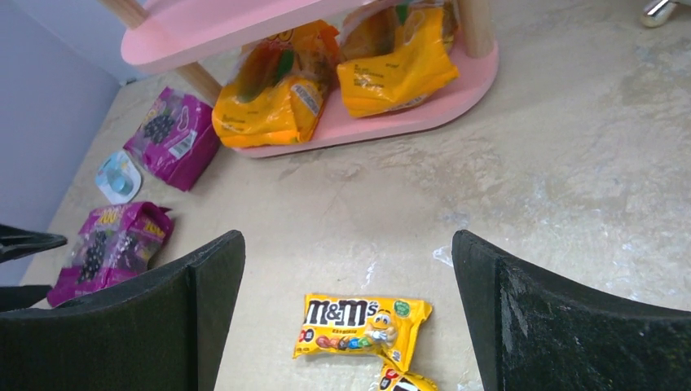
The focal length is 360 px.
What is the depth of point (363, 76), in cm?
35.8
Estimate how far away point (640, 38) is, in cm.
35.6
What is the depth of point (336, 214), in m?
0.411
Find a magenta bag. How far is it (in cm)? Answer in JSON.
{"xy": [173, 142], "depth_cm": 50.6}
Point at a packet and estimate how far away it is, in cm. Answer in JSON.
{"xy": [354, 325], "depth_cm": 32.1}
